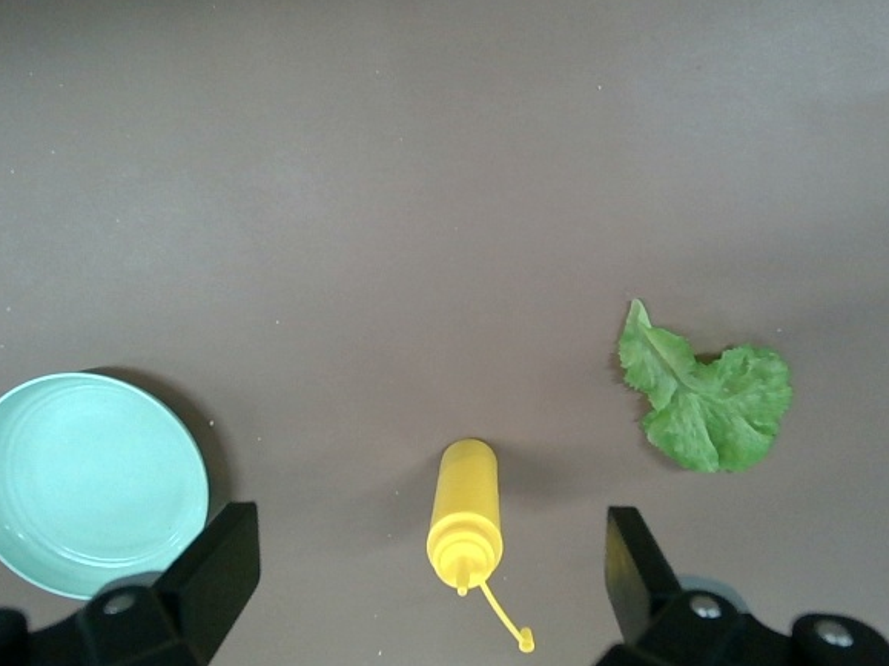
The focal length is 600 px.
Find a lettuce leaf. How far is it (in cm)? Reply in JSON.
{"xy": [716, 415], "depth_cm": 49.0}
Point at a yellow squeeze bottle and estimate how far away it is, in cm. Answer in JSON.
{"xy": [464, 534], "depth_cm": 36.1}
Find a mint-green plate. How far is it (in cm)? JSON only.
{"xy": [92, 470], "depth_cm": 50.5}
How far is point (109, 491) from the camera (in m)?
0.507
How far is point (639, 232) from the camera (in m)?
0.477
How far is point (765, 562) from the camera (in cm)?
51.9
